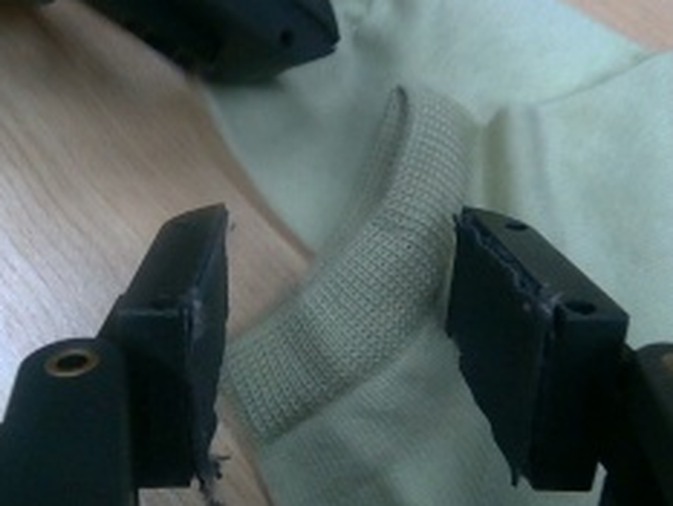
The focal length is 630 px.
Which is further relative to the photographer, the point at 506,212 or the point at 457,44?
the point at 457,44

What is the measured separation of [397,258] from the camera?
10.5 centimetres

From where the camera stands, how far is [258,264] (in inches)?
4.64

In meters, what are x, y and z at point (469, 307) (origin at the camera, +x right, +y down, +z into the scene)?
(0.018, 0.008, 0.090)

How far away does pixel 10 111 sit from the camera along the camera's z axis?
4.81 inches

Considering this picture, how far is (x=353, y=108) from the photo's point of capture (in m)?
0.125

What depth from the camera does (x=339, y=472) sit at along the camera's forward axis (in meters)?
0.107

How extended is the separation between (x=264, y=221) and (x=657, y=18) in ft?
0.316

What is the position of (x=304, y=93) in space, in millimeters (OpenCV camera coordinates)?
(-7, -32, 127)

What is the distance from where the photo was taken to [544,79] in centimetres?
12.8

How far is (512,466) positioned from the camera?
0.259 feet

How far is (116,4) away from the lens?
0.323 ft

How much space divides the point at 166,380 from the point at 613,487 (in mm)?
50

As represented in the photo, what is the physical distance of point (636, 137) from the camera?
4.89 inches

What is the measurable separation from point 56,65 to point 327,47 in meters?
0.059

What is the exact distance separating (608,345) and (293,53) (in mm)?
69

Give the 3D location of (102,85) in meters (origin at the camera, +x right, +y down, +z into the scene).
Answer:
(-0.049, -0.035, 0.126)

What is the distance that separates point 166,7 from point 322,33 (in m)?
0.028

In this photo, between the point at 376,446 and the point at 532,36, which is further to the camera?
the point at 532,36

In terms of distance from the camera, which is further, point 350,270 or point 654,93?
point 654,93
